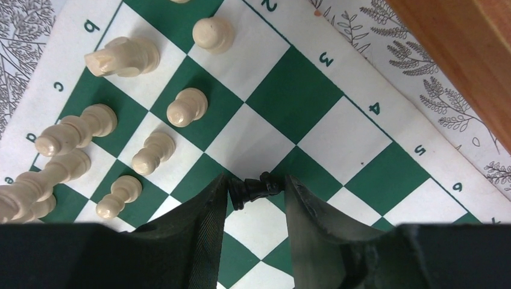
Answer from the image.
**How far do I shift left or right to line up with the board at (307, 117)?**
0.027 meters right.

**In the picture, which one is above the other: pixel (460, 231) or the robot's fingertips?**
The robot's fingertips.

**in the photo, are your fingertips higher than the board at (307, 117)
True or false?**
False.

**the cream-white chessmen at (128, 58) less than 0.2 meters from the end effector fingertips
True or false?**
True.

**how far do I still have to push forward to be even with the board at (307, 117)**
0.020 meters.

